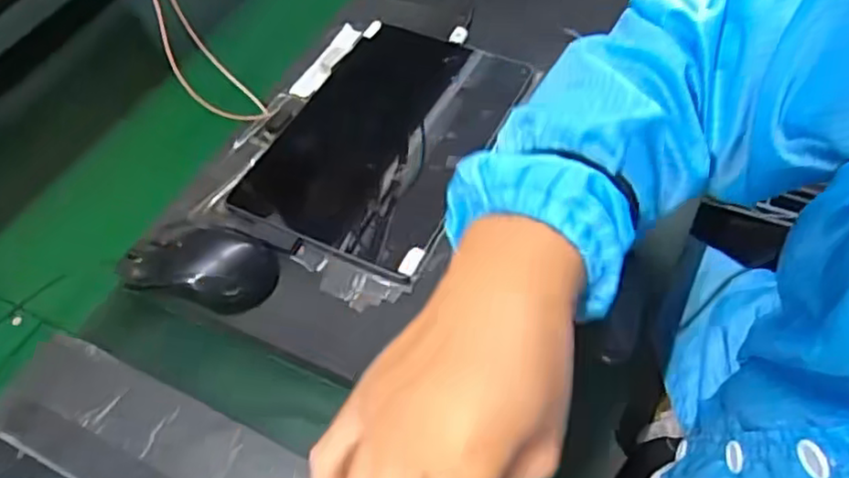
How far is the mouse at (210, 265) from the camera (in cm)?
49.9
